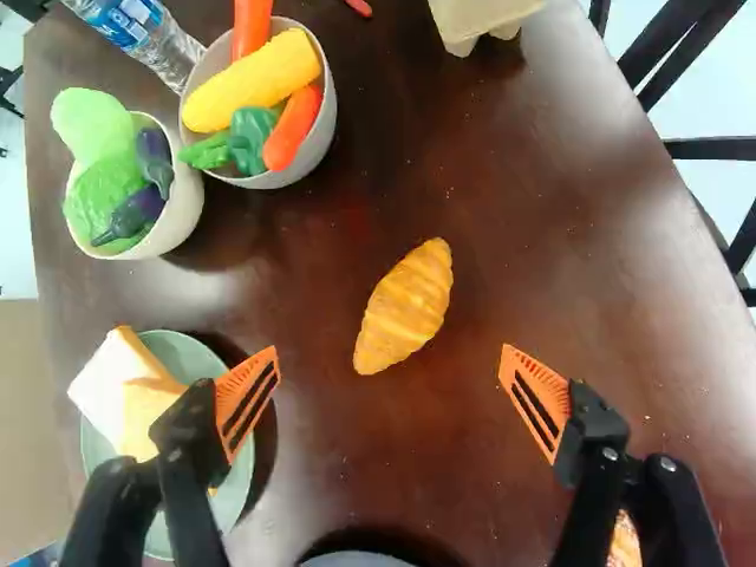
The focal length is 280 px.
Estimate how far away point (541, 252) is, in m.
0.26
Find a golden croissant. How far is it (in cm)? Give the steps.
Position in the image: (408, 304)
Endpoints: (353, 361), (450, 264)
Apparent size = √((450 − 353)² + (361 − 264)²) = 137 px
Physical size ≈ 12.5 cm
Depth = focal length × physical size ÷ apparent size = 280 × 12.5 ÷ 137 = 25.5 cm
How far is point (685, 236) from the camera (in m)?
0.23
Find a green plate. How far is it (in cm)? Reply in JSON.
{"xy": [187, 359], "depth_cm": 33.4}
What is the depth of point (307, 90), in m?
0.28
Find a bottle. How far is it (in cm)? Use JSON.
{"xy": [139, 26], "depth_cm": 25.9}
